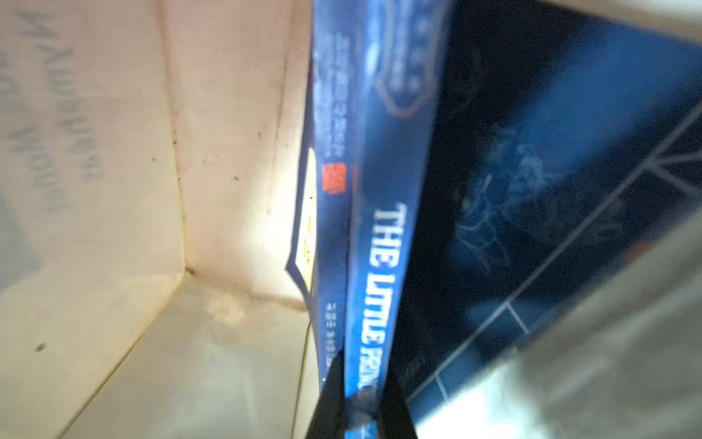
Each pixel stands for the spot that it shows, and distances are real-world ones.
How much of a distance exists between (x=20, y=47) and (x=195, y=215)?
0.124 metres

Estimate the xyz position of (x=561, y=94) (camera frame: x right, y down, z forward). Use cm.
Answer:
(5.0, -2.8, 6.7)

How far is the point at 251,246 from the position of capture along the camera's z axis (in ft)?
0.757

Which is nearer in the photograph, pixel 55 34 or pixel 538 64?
pixel 538 64

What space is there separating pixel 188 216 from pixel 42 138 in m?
0.099

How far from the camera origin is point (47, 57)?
115 mm

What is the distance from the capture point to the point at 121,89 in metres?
0.144

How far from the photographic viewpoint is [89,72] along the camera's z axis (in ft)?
0.423

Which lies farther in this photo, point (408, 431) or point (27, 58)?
point (27, 58)

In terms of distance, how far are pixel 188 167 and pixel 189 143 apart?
0.057 ft

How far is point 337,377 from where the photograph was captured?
81 millimetres

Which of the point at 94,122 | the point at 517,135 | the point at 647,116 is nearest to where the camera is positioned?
the point at 647,116

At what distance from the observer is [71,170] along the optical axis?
13.8 cm

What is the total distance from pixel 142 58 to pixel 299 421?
0.751 ft

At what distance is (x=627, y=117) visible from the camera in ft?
0.191

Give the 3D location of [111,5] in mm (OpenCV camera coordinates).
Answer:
(-106, -89, 125)

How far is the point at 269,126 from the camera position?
0.176 metres
